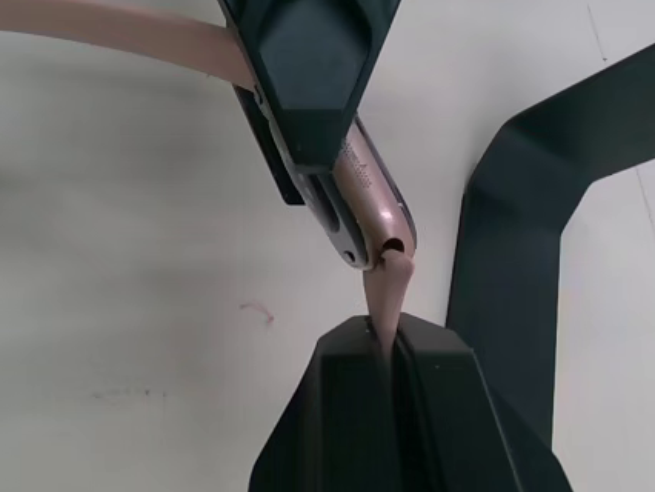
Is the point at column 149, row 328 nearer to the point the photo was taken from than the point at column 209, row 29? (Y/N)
N
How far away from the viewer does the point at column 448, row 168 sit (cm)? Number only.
23.2
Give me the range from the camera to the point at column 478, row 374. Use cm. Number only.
7.1
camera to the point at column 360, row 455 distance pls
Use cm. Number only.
6.1
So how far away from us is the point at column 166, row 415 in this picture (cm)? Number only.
14.9
